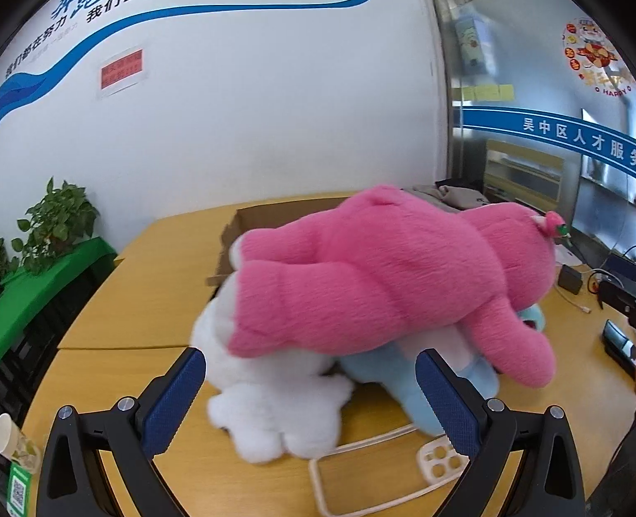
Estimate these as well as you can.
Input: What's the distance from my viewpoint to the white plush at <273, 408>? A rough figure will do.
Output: about 173 millimeters
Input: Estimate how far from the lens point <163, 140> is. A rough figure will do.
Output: about 814 millimeters
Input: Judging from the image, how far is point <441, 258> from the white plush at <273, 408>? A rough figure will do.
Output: about 165 millimeters
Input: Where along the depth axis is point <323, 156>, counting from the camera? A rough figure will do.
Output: about 980 millimeters
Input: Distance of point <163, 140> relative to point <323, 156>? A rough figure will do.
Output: about 668 millimeters
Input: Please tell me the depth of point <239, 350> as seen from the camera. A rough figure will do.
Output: about 144 millimeters
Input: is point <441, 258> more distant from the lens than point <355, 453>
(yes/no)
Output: no
